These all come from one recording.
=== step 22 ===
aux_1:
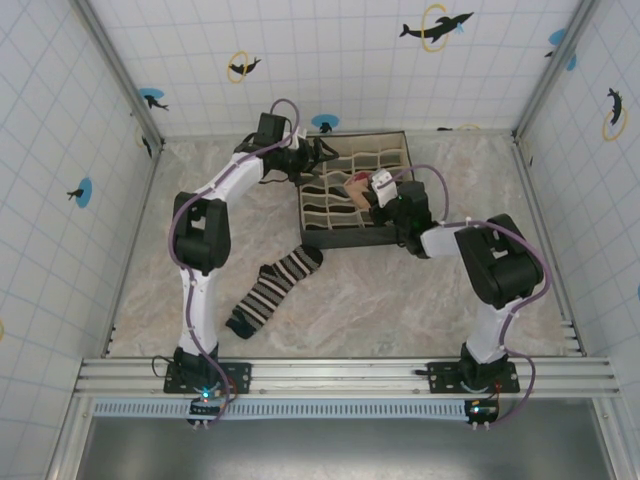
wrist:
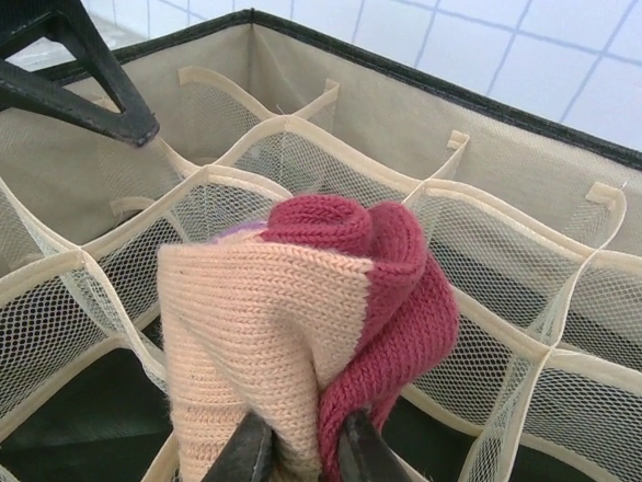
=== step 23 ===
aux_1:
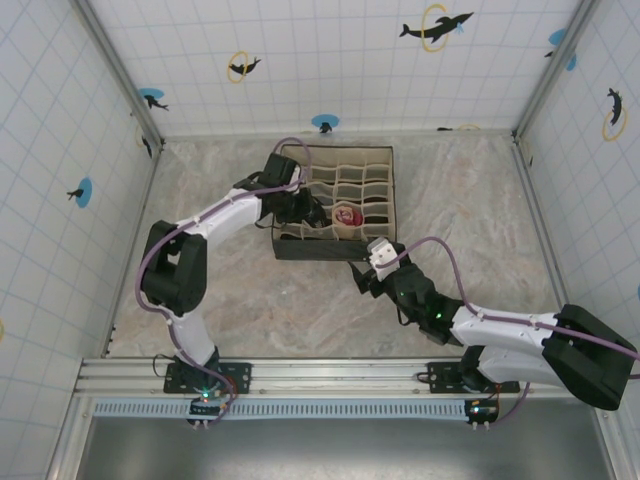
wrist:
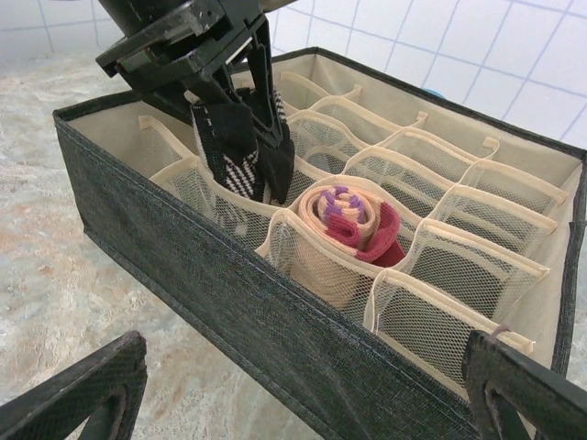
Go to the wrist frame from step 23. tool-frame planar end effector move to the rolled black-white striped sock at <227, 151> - Left 2in; up 1in
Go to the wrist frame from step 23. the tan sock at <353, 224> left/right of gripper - Right
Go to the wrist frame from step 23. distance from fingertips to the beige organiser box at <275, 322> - 3in
